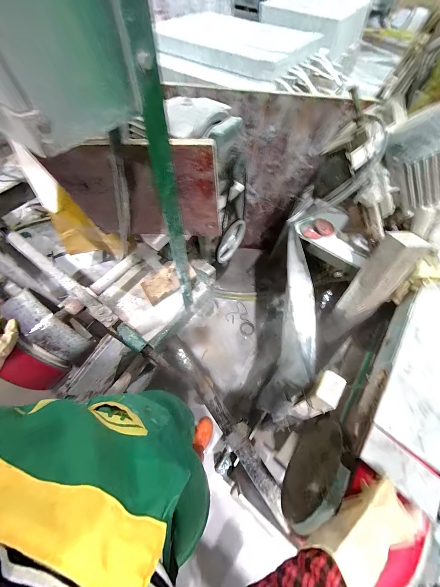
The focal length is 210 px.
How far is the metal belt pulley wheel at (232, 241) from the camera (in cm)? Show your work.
Edge pixels: (243, 219), (217, 262)
True size ≈ 22.7 cm
Size in pixels = √((243 − 217)² + (262 − 219)²) = 50 px
Depth = focal length × true size / size in pixels = 210 × 22.7 / 50 = 95.3 cm
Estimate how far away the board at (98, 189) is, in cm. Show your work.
Edge pixels: (39, 161), (216, 161)
True size ≈ 46.6 cm
Size in pixels = 216 − 39 = 177 px
Depth = focal length × true size / size in pixels = 210 × 46.6 / 177 = 55.3 cm
